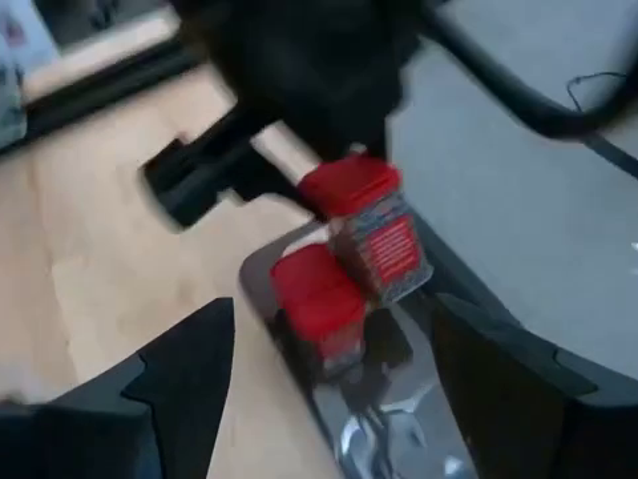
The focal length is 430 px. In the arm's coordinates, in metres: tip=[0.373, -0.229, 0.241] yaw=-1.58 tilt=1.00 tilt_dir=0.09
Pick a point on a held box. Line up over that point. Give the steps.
Held box: at (372, 233)
Spot straight below the gripper: (357, 467)
Error right in the picture ≈ 0.020 m
Error up in the picture ≈ 0.099 m
Picture right, in the arm's axes = (cos(yaw), sin(yaw)) = (cos(-1.58), sin(-1.58)) = (-0.009, -1.000)
Picture up, in the arm's axes = (-sin(yaw), cos(yaw)) = (1.000, -0.009)
Move = error right × picture right + error up × picture up = 0.020 × (-0.009, -1.000) + 0.099 × (1.000, -0.009) = (0.099, -0.021) m
Target = tip + move = (0.373, -0.229) + (0.099, -0.021) = (0.472, -0.250) m
Distance to move = √(0.099² + (-0.021)²) = 0.101 m
Lined up to begin with (within 0.02 m)? 0.101 ≥ 0.02, so no
